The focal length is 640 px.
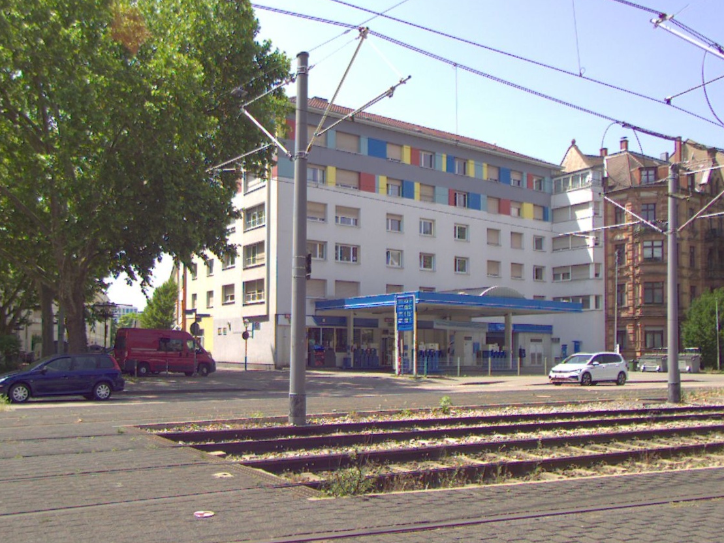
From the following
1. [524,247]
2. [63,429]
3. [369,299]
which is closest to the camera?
[63,429]

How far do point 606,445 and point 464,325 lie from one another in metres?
36.4

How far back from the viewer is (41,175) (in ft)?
77.9

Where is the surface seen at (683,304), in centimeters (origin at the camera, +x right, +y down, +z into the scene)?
(2674, 287, 5850)

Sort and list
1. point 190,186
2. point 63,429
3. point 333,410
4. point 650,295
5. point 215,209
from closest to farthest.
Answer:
1. point 63,429
2. point 333,410
3. point 190,186
4. point 215,209
5. point 650,295

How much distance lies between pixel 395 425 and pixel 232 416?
3271mm

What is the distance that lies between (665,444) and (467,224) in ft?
163

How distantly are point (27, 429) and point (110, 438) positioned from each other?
164cm

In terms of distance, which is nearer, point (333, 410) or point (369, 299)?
point (333, 410)

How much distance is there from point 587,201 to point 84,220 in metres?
50.7

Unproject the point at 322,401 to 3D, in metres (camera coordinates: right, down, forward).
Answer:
(-1.02, 3.15, 16.12)

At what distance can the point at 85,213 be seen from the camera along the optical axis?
27.1 meters

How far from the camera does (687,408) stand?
19062 millimetres

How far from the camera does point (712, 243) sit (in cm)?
6442

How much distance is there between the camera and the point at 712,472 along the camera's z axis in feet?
25.5

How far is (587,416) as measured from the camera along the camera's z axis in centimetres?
1445

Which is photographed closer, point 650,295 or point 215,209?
point 215,209

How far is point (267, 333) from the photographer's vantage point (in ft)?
153

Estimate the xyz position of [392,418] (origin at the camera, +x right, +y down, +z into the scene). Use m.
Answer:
(0.60, 2.88, 13.19)

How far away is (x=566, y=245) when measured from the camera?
65.0m

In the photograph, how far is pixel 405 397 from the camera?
17897 millimetres

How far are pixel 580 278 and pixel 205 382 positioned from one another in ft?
150
